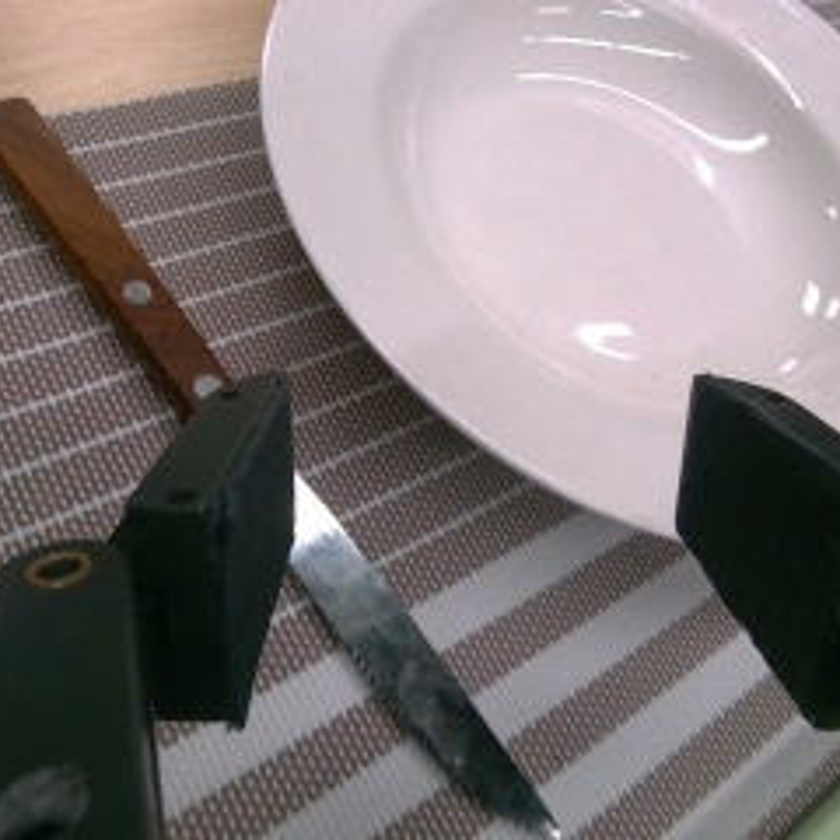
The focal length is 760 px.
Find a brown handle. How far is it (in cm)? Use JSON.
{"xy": [8, 131], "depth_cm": 17.5}
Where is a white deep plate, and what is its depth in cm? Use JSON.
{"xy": [621, 194], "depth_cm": 23.1}
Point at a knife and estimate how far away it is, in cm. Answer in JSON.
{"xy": [414, 684], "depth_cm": 15.8}
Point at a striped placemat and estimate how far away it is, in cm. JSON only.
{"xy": [568, 614], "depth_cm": 17.8}
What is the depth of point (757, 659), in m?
0.187
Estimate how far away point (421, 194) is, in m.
0.200
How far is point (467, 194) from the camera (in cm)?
21.4
